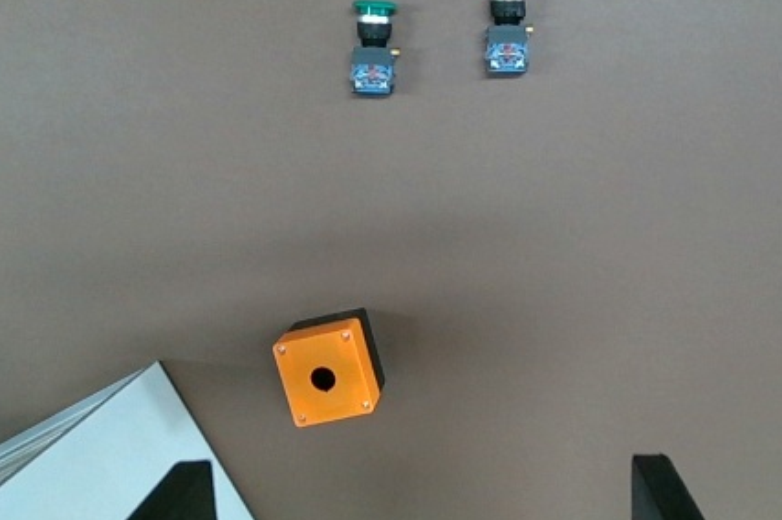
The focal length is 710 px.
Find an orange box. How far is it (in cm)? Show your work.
Position in the image: (326, 356)
Endpoints: (316, 319), (342, 418)
Apparent size = √((342 - 316)² + (418 - 319)²) = 102 px
Real size ≈ 9.0 cm
Depth = focal length × real size / apparent size = 710 × 9.0 / 102 = 62.6 cm
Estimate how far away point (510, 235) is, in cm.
64.6
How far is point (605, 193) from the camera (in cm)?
63.4
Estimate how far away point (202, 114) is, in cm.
64.3
